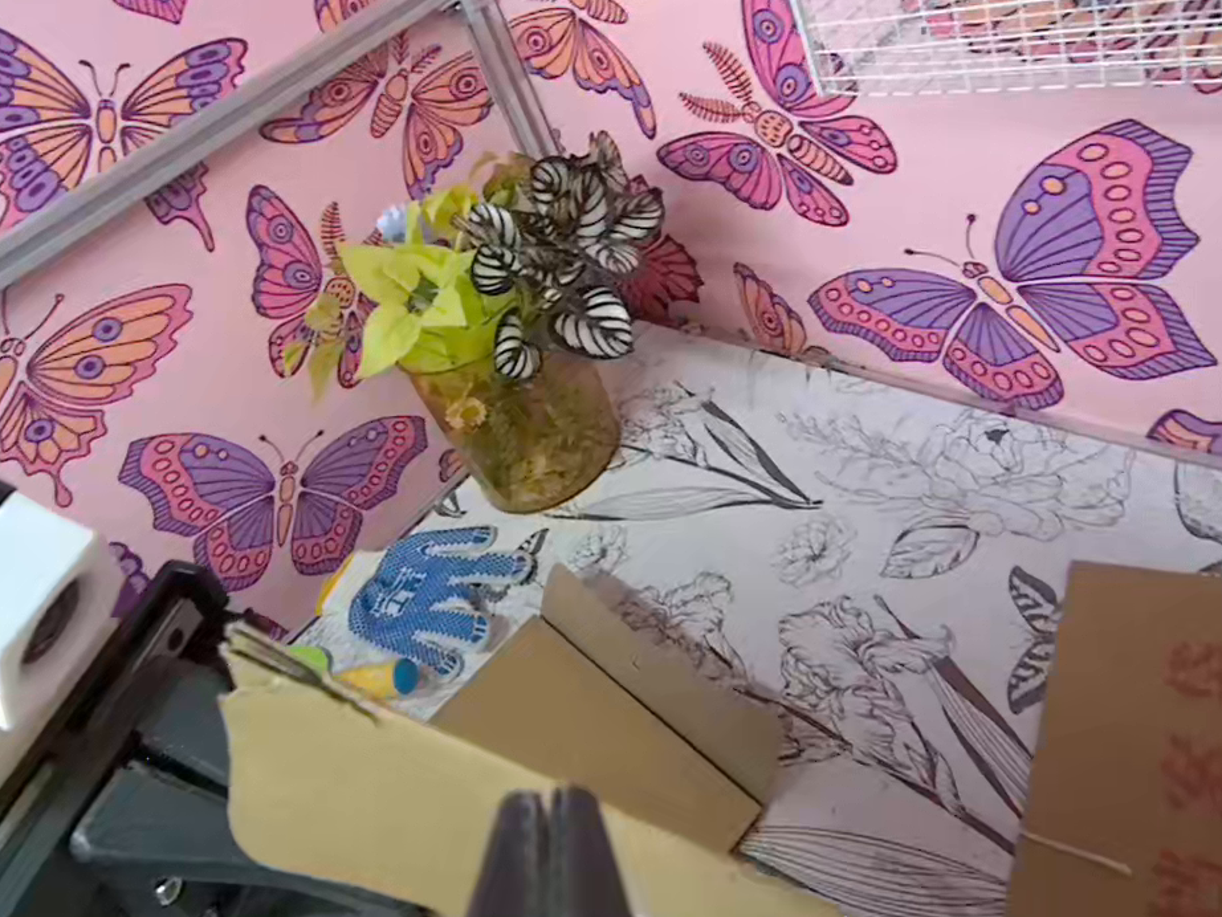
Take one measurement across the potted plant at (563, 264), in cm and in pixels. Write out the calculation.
Actual span ≈ 24.9 cm
Endpoints: (426, 406), (643, 183)
Apparent span = √((643 − 426)² + (406 − 183)²) = 311 px
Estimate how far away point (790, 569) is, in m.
0.641
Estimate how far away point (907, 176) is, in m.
0.650
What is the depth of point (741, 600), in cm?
63.6
